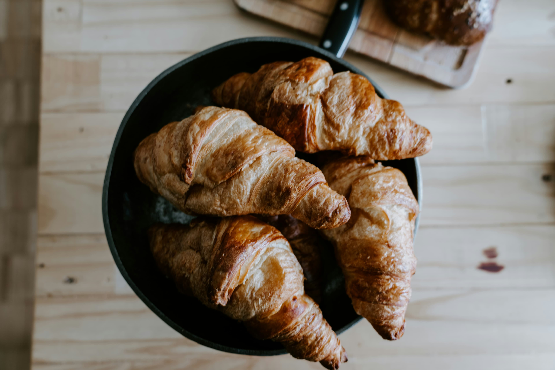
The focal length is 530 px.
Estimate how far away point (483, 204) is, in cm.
52.6
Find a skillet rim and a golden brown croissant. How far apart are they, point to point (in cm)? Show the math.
Skillet rim: pixel (111, 165), depth ≈ 41.1 cm
Golden brown croissant: pixel (325, 110), depth ≈ 38.1 cm
Gap across the image ≈ 16.9 cm
Depth gap = 41.1 − 38.1 = 3.0 cm
Total distance = √(gap across the image² + depth gap²) = √(16.9² + 3.0²) = 17.2 cm
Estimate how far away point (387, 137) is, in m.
0.380
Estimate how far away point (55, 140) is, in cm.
51.0
